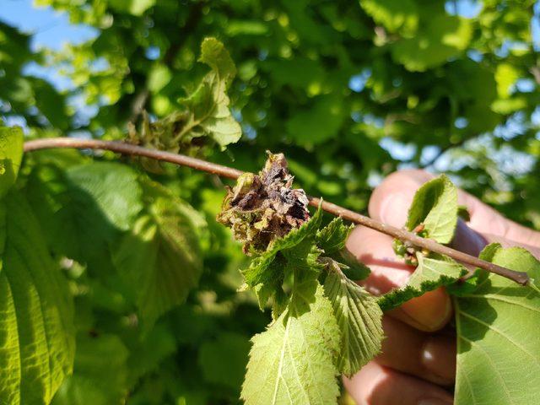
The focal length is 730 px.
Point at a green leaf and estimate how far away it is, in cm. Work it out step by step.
Pixel: (160, 253)
Edges: (152, 324), (167, 191)
Size in pixels = √((167 − 152)² + (324 − 191)²) = 134 px
Real size ≈ 5.0 cm
Distance from the camera = focal length × real size ÷ size in pixels = 730 × 5.0 ÷ 134 = 27.2 cm
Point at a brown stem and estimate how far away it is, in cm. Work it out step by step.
Pixel: (315, 202)
Edges: (24, 144), (527, 276)
Size in pixels = √((527 − 24)² + (276 − 144)²) = 520 px
Real size ≈ 14.8 cm
Distance from the camera = focal length × real size ÷ size in pixels = 730 × 14.8 ÷ 520 = 20.8 cm
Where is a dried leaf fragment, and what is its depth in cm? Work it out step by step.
Pixel: (264, 206)
Edges: (237, 240), (289, 174)
Size in pixels = √((289 − 237)² + (240 − 174)²) = 84 px
Real size ≈ 2.2 cm
Distance from the camera = focal length × real size ÷ size in pixels = 730 × 2.2 ÷ 84 = 19.1 cm
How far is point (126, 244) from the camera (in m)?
0.268
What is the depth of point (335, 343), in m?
0.190
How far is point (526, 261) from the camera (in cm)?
21.3
